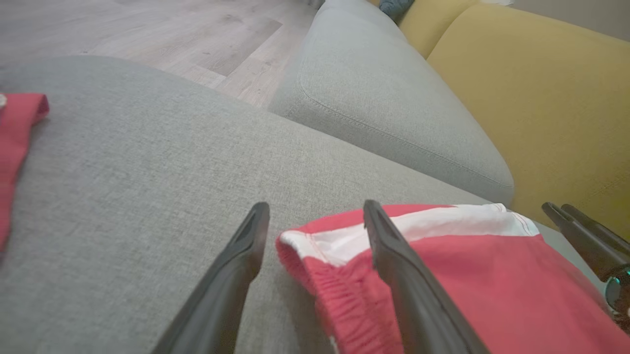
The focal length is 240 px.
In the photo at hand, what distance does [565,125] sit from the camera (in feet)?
1.664

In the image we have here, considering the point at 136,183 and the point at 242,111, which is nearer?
the point at 136,183

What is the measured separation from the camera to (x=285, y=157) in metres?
0.212

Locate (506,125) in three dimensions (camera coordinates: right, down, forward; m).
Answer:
(0.532, -0.175, 0.654)

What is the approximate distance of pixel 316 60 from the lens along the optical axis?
20.30 inches

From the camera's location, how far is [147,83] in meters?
0.223

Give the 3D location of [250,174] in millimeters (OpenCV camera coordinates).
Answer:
(-49, -10, 181)

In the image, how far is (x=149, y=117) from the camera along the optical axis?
18.7 centimetres

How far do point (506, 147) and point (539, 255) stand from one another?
0.523 metres

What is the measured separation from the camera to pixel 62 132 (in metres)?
0.148

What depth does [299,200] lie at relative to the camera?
0.587 ft

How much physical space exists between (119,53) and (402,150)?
3.402 ft

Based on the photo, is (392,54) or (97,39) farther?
(97,39)

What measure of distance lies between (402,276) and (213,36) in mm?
1526

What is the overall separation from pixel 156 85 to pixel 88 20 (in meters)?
1.177

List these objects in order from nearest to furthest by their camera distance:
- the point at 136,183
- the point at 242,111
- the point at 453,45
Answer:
the point at 136,183 < the point at 242,111 < the point at 453,45

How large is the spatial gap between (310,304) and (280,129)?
0.570 feet

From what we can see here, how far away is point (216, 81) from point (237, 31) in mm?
691

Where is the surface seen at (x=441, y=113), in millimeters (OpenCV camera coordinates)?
(281, -166, 532)

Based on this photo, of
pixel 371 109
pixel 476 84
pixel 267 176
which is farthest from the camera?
pixel 476 84

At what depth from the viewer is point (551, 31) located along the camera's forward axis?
639 millimetres

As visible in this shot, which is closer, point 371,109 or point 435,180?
point 435,180

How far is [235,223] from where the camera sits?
0.146m
